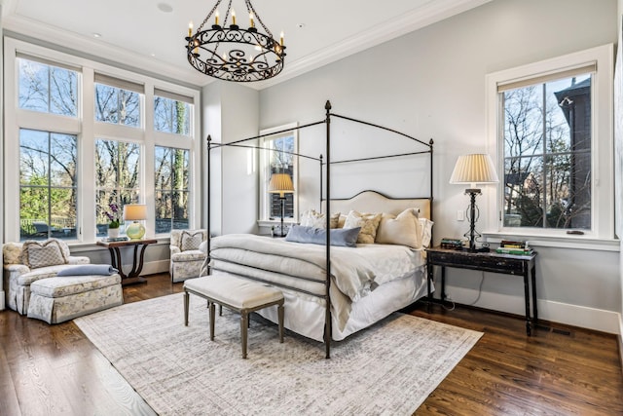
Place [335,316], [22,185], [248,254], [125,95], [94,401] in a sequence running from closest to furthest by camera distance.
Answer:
1. [94,401]
2. [335,316]
3. [248,254]
4. [22,185]
5. [125,95]

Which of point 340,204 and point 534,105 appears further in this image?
point 340,204

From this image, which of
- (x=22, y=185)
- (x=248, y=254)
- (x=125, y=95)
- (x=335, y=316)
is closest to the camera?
(x=335, y=316)

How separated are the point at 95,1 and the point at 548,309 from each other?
5940 millimetres

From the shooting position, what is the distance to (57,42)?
4559 mm

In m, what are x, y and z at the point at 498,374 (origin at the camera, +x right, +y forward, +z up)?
(1.31, 2.29, -1.16)

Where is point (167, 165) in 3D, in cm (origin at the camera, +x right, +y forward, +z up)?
(-255, 581, 76)

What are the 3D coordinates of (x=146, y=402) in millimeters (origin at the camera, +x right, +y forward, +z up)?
(-997, 1978, -1177)

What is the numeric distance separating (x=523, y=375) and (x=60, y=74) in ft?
21.0

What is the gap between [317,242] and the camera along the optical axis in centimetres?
365

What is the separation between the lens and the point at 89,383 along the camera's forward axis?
2197mm

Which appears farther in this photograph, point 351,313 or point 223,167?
point 223,167

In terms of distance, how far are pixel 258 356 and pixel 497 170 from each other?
3055 mm

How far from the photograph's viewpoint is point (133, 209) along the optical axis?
4891 mm

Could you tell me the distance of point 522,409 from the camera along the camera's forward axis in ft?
6.26

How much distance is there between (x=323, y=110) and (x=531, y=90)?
9.17ft

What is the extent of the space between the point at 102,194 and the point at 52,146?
0.90 metres

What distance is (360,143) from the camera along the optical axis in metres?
4.77

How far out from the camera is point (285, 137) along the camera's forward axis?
5.96 m

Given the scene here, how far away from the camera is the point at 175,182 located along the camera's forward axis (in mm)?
5918

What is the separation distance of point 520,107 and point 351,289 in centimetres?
274

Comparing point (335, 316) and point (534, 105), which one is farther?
point (534, 105)

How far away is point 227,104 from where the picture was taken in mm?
5871
